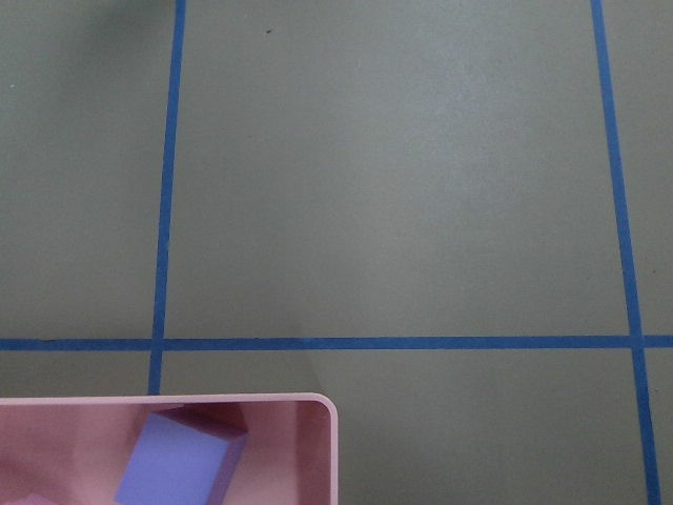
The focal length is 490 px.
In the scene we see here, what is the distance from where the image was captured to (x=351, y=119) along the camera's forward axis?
0.45m

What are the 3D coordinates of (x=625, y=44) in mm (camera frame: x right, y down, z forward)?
(269, -192, 451)

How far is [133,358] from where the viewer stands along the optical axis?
41.0 cm

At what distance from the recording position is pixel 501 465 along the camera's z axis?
38.0 centimetres

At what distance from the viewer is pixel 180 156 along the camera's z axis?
0.45 metres

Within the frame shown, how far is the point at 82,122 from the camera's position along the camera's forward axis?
458mm

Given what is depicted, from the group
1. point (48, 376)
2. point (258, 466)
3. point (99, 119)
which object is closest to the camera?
point (258, 466)

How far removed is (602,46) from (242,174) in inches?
13.97

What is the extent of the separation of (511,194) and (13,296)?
17.60 inches

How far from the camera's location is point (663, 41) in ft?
1.48

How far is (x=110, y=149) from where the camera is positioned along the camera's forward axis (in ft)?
1.48

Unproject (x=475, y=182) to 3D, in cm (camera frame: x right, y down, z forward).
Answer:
(12.3, -6.0, 42.9)

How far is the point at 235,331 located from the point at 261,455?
0.329ft

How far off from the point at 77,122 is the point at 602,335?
19.87 inches

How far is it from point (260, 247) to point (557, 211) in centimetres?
26.1

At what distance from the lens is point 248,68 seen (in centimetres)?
46.2

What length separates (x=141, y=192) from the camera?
0.44m

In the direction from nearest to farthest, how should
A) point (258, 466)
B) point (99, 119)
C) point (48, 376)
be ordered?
point (258, 466), point (48, 376), point (99, 119)

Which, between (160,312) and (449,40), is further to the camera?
(449,40)

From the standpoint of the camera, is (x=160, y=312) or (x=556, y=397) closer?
(x=556, y=397)

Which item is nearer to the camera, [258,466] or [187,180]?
[258,466]

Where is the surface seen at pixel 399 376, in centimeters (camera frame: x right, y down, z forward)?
(5.1, 10.3, 39.7)

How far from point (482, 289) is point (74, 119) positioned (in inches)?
16.02
